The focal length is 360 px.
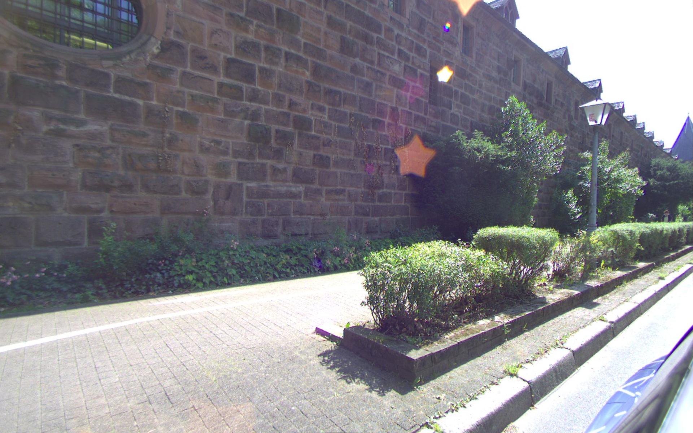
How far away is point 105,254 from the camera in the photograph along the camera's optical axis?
529cm

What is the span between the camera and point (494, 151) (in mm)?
10468

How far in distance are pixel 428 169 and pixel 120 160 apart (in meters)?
7.99

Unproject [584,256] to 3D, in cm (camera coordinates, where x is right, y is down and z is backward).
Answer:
(484, 85, -714)

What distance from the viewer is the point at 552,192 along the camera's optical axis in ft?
63.2

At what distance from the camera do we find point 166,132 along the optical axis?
6552mm

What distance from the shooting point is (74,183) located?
5.69 m

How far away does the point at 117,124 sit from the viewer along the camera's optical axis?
604 cm

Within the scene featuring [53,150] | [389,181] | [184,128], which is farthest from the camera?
[389,181]

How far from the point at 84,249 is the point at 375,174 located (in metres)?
6.95

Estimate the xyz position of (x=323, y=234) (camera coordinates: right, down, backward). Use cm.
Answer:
(-45, 54, -902)

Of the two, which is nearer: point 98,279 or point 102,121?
point 98,279

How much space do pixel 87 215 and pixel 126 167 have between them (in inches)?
37.7

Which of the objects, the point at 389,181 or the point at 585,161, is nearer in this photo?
the point at 389,181

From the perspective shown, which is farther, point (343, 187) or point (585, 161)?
point (585, 161)

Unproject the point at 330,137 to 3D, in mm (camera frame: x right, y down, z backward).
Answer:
(-277, -1826, -9074)

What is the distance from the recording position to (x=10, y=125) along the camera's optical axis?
5137 millimetres

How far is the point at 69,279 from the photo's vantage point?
17.9ft

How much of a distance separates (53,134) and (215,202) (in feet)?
8.92

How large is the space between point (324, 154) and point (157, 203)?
402 centimetres

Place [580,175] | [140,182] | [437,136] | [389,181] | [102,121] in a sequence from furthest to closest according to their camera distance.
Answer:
[580,175]
[437,136]
[389,181]
[140,182]
[102,121]

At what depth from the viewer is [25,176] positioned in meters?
5.30

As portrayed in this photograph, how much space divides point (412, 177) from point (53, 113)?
875cm
